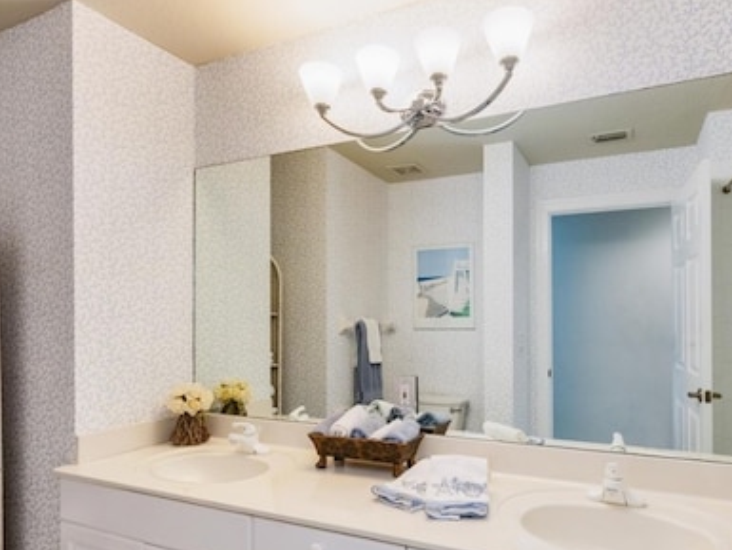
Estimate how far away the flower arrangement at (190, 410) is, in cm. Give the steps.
Opposite edges: (190, 382), (190, 446)
Physical span ≈ 24.4 cm
Span in the image = 446 - 382 = 64 px
Focal length ≈ 480 px
Depth = focal length · physical span / span in the image = 480 · 24.4 / 64 = 183.0 cm
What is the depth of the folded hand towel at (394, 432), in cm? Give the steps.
Opposite edges: (369, 435), (419, 434)
Physical span ≈ 16.0 cm
Span in the image = √((419 - 369)² + (435 - 434)²) = 50 px
Depth = focal length · physical span / span in the image = 480 · 16.0 / 50 = 153.6 cm
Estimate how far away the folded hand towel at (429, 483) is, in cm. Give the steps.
Opposite edges: (371, 488), (488, 488)
Physical span ≈ 30.7 cm
Span in the image = 488 - 371 = 117 px
Depth = focal length · physical span / span in the image = 480 · 30.7 / 117 = 125.9 cm
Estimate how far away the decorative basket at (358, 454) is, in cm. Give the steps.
Opposite edges: (308, 437), (422, 439)
Physical span ≈ 35.7 cm
Span in the image = √((422 - 308)² + (439 - 437)²) = 114 px
Depth = focal length · physical span / span in the image = 480 · 35.7 / 114 = 150.3 cm
